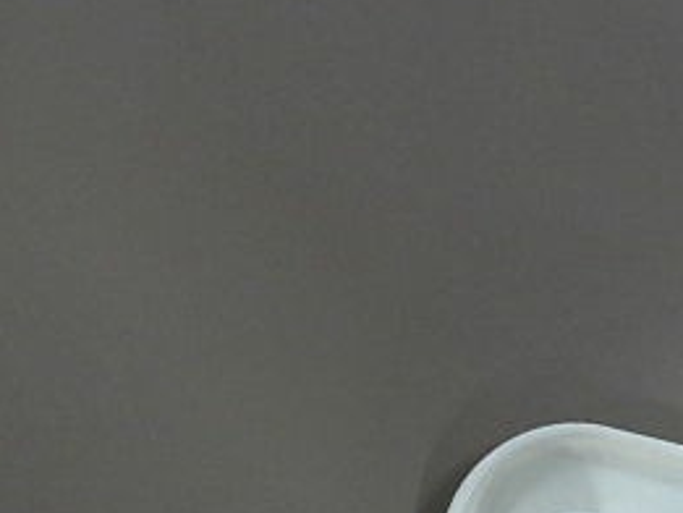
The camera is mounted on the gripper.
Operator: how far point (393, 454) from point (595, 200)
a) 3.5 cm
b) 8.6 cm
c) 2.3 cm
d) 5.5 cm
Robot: b
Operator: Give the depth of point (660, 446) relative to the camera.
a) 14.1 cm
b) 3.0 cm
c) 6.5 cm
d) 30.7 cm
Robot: d
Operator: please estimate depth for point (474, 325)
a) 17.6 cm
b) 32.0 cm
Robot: b
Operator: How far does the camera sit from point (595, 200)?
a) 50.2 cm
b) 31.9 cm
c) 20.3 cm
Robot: b
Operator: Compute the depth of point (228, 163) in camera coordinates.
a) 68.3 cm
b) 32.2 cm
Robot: b
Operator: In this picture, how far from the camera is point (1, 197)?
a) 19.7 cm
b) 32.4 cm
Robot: b
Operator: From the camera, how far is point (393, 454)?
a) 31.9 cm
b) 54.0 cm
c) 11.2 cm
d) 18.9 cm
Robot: a
